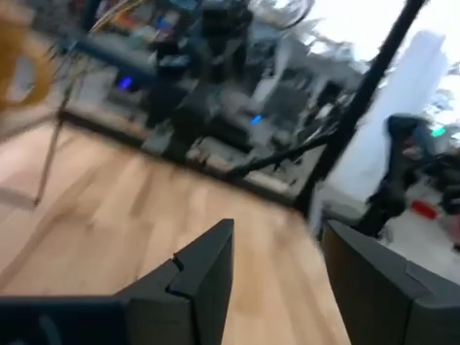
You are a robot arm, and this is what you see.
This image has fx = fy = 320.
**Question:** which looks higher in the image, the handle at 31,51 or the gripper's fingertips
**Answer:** the handle at 31,51

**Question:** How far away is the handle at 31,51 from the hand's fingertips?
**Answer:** 32.8 cm

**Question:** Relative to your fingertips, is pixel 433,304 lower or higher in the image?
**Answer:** lower

